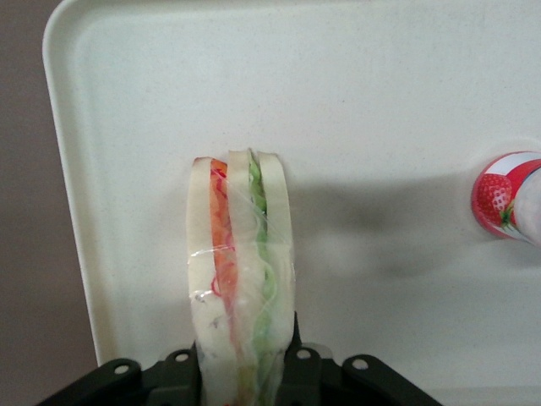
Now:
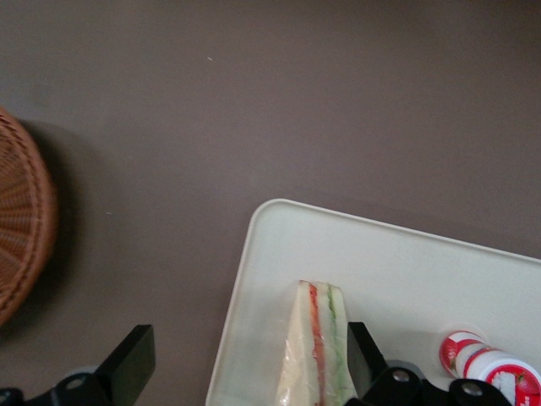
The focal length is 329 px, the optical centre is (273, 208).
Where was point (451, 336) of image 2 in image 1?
[491, 168]
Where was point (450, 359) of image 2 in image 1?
[500, 207]
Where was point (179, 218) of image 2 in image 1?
out of view
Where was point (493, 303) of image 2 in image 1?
out of view
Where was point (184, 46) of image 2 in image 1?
out of view
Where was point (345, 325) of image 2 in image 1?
[287, 207]
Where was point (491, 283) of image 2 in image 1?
out of view
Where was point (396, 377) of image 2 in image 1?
on the gripper
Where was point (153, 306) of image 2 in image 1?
out of view
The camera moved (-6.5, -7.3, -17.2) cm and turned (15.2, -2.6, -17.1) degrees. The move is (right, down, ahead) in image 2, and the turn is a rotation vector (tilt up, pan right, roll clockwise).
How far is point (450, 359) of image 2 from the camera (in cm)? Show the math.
In image 1: (500, 207)
Lens distortion: small
Corrected for the turn = (500, 207) rotated by (-15.2, 2.6, 17.1) degrees = (514, 374)
Disparity in x = 514 - 450 = 64 px
Pixels from centre = 514 - 273 = 241 px
Depth = (focal length · move right - pixels from centre · move ahead) / disparity = (329 · (-6.5) - 241 · (-17.2)) / 64 = (-2138.5 - (-4145.2)) / 64 = 2006.7 / 64 = 31.4 cm
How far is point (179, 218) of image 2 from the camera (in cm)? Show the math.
In image 1: out of view, so can't triangulate
Depth ≈ 38.3 cm
